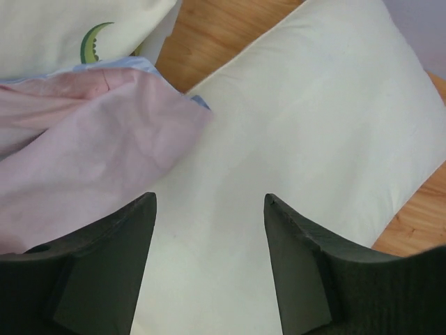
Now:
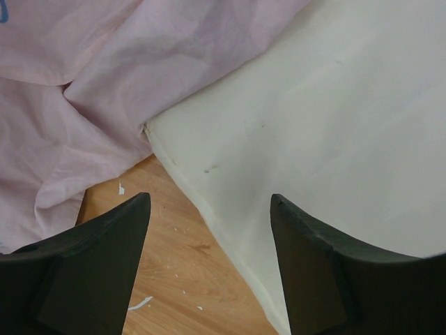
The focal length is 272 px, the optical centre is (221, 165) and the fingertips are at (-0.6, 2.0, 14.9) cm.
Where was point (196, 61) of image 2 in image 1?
[104, 194]
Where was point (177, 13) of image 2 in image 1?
[82, 159]
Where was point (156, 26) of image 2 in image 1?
[59, 172]
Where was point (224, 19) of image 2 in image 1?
[129, 154]
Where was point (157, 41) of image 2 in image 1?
[60, 184]
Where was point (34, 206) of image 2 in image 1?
out of view
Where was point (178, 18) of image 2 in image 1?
[83, 163]
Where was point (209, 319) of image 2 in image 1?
out of view
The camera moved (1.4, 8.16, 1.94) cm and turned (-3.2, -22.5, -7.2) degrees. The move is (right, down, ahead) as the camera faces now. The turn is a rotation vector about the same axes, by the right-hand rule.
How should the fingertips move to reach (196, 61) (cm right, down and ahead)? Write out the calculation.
Same point in image 1: (104, 194)
Lens distortion: small
Without the rotation = (104, 194) rotated by (3.2, 22.5, 7.2) degrees = (216, 170)
Shift in y = 170 - 61 = 109 px
Pixels from centre = 170 - 165 = 5 px
Depth = (focal length * move down - pixels from centre * move ahead) / shift = (272 * 8.16 - 5 * 1.94) / 109 = (2219.52 - 9.7) / 109 = 2209.82 / 109 = 20.3 cm
Right of the camera = (x - centre x) * depth / focal length = (196 - 221) * 20.3 / 272 = -1.9 cm
Down from the camera = (y - centre y) * depth / focal length = (61 - 165) * 20.3 / 272 = -7.8 cm
From the fingertips = (right, down, depth) - fingertips = (-1.9, -7.8, 20.3) - (-0.6, 2.0, 14.9) = (-1.3, -9.8, 5.4) cm
Between the fingers? no
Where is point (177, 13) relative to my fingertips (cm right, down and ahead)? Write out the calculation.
Same point in image 1: (82, 159)
Lens distortion: small
Without the rotation = (82, 159) rotated by (3.2, 22.5, 7.2) degrees = (201, 136)
Shift in y = 136 - 13 = 123 px
Pixels from centre = 136 - 165 = -29 px
Depth = (focal length * move down - pixels from centre * move ahead) / shift = (272 * 8.16 - (-29) * 1.94) / 123 = (2219.52 - (-56.26)) / 123 = 2275.78 / 123 = 18.5 cm
Right of the camera ~ -3.0 cm
Down from the camera ~ -10.5 cm
From the fingertips = (right, down, depth) - fingertips = (-3.0, -10.5, 18.5) - (-0.6, 2.0, 14.9) = (-2.4, -12.5, 3.6) cm
Between the fingers? no
